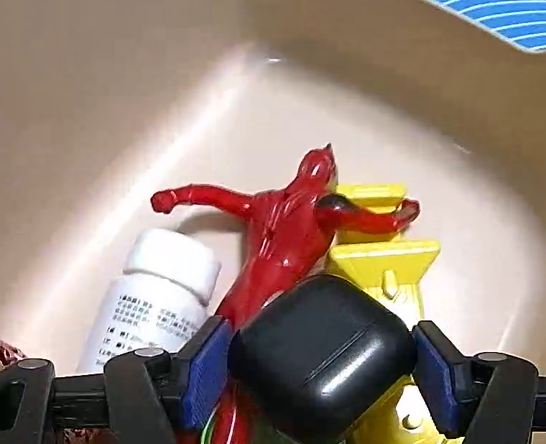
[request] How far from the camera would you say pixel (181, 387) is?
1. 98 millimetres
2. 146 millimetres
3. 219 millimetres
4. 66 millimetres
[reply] 1
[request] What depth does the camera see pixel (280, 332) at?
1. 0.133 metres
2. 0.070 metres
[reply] 1
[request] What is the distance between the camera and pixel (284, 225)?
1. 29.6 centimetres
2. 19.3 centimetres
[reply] 2
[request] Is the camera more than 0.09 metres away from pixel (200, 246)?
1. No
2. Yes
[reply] 2
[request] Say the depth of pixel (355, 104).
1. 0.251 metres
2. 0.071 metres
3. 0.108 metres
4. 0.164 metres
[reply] 1
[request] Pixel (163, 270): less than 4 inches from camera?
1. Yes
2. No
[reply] 2
